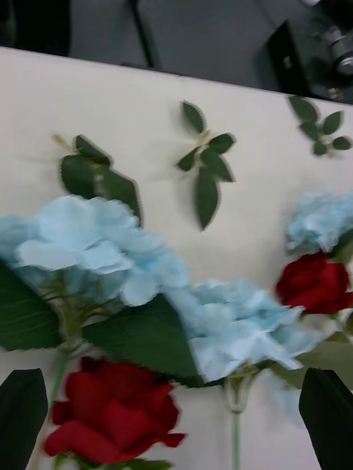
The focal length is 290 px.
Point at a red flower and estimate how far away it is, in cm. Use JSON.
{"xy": [110, 415], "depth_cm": 18.5}
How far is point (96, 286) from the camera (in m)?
0.230
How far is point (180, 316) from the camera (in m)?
0.215
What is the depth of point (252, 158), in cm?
42.3
